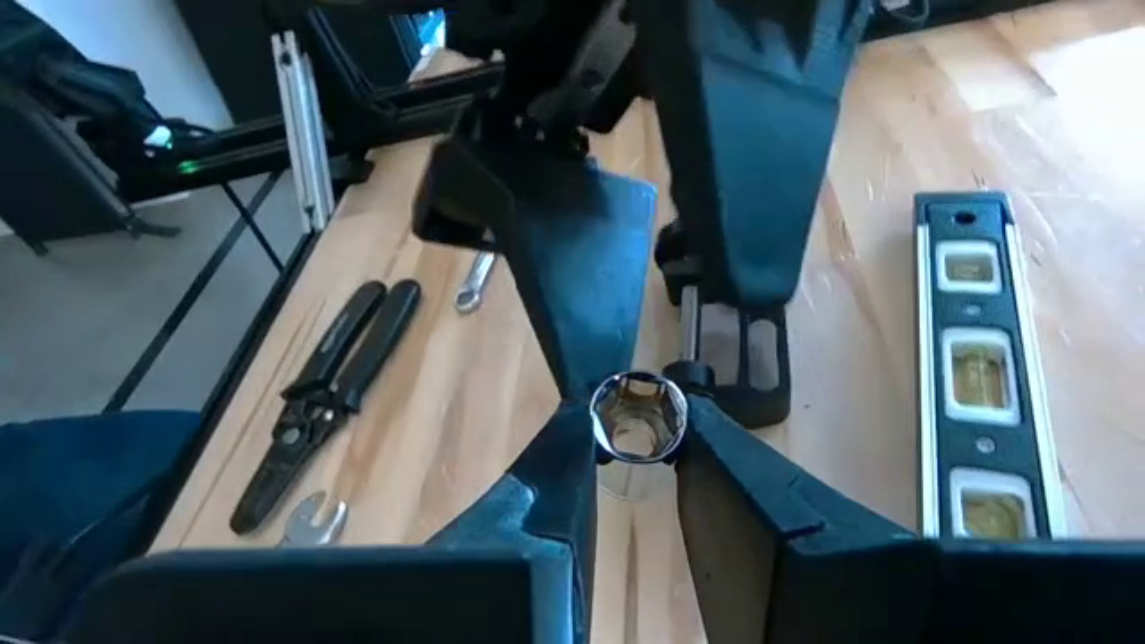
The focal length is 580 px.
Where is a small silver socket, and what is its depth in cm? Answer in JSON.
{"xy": [627, 415], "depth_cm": 9.9}
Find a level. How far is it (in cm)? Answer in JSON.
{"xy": [975, 365], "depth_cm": 22.4}
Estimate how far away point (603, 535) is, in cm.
23.4
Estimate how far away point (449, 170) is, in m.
0.147
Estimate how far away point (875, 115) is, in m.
0.361
